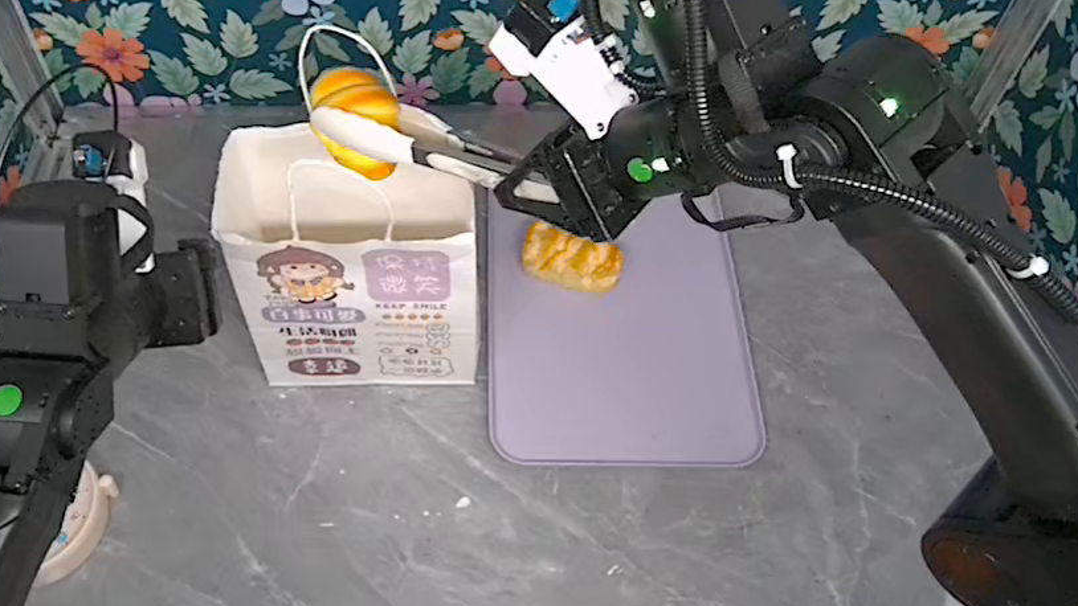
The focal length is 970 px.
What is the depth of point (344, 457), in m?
0.952
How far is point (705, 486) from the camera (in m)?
0.925
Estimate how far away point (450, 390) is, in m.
0.984
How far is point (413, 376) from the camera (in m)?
0.978
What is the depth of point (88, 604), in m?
0.861
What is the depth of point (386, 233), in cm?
76.4
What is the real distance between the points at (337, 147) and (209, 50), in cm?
54.5
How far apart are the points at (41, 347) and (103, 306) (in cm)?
6.3
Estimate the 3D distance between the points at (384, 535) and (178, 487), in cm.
20.6
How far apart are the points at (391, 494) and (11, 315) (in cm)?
49.4
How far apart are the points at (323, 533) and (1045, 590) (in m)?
0.608
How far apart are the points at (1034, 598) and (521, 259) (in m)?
0.637
